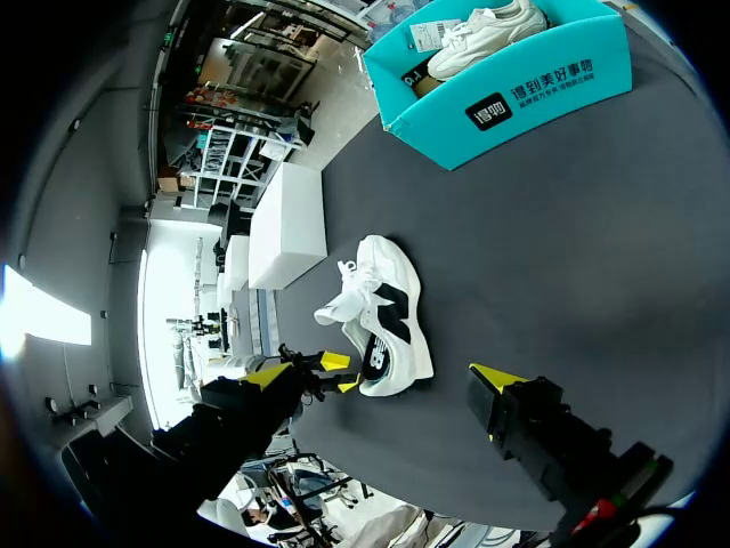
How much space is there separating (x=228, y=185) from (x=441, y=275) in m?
5.01

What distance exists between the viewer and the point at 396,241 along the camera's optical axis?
1.520 ft

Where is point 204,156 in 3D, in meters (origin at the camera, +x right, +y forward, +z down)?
(-2.666, 2.499, -1.862)

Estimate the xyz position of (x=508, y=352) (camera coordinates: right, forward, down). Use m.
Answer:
(0.177, 0.294, 0.100)

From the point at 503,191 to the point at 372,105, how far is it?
2.19 metres

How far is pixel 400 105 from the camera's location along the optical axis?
0.32 m

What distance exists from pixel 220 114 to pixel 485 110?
343.9cm

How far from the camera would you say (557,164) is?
0.24 metres

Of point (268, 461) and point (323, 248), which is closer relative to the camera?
point (323, 248)

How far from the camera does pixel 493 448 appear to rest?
283mm

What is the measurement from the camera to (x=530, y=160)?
26.8 cm

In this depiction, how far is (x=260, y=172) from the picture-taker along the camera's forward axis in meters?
3.80

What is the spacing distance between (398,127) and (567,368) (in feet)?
1.26

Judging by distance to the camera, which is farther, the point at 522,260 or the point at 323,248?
the point at 323,248

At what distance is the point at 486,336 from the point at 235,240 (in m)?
1.65

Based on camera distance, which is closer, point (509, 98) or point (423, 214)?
point (509, 98)

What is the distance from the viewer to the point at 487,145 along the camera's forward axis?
30.5cm

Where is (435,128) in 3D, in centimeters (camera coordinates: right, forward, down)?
(7.1, 27.0, -20.5)

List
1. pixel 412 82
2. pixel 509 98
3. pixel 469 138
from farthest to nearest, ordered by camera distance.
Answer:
pixel 412 82, pixel 469 138, pixel 509 98

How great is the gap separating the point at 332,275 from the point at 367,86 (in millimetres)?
2435

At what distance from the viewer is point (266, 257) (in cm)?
65.2

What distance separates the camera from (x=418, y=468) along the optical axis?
38.5cm

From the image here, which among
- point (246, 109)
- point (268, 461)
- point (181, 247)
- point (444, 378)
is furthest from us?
point (181, 247)
